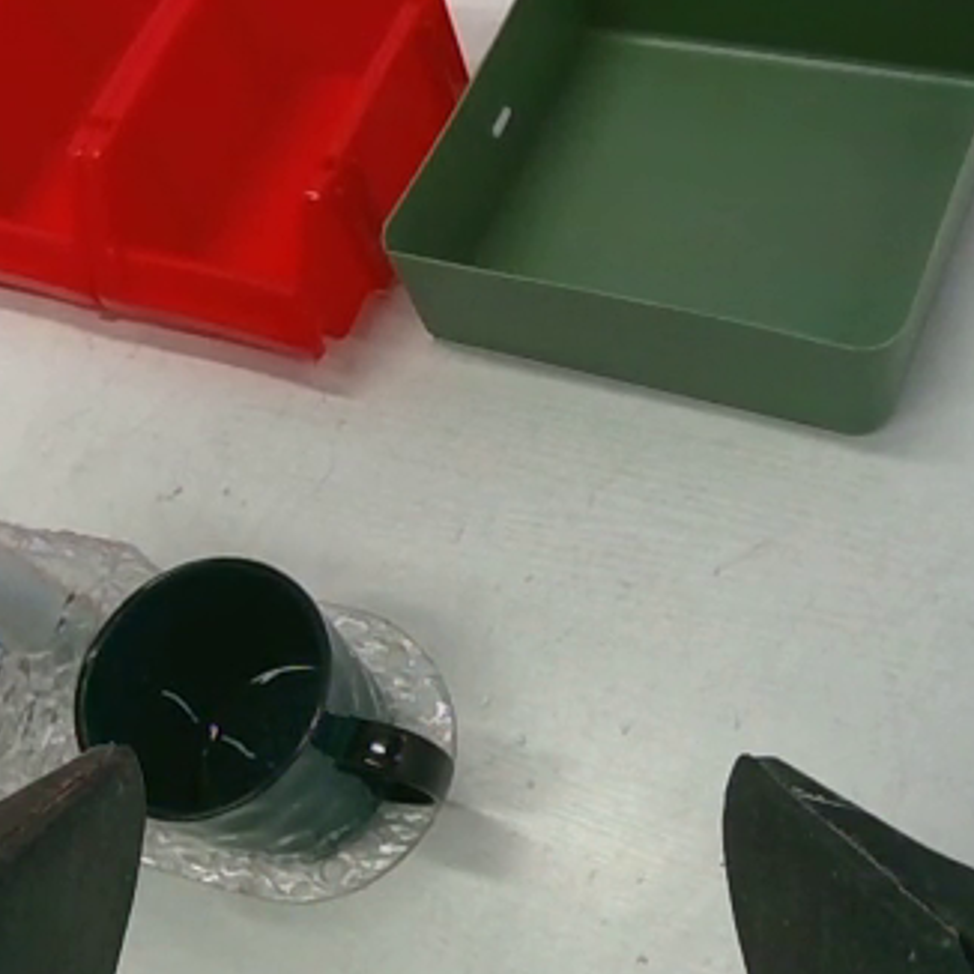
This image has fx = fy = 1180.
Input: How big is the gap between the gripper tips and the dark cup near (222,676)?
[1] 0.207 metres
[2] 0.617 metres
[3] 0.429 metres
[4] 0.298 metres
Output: [4] 0.298 metres
